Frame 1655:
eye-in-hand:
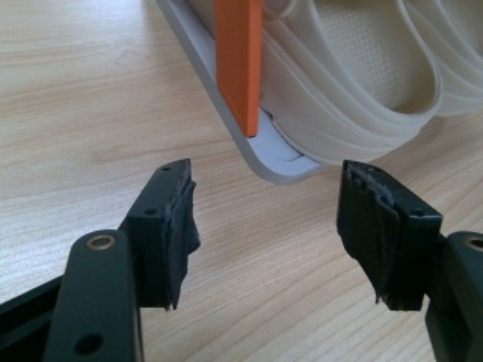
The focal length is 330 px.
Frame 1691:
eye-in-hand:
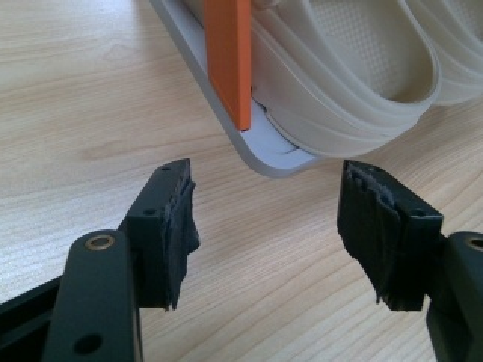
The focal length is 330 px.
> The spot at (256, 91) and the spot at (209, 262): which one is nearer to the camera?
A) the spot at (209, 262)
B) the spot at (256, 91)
A)
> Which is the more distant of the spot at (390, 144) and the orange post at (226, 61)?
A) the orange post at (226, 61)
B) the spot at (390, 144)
B)
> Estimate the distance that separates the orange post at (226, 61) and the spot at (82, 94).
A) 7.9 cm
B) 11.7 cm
A)
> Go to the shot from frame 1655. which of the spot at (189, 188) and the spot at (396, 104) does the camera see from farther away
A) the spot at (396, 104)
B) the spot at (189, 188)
A)
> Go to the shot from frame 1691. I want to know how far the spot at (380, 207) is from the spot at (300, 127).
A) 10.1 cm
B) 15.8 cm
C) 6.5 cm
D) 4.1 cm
A)
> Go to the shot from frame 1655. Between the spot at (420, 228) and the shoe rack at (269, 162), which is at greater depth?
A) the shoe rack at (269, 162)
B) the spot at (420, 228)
A)
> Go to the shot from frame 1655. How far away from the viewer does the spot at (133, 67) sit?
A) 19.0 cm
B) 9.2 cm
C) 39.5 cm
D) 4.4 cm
A)
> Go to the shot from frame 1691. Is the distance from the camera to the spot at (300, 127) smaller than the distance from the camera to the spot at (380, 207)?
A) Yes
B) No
B)
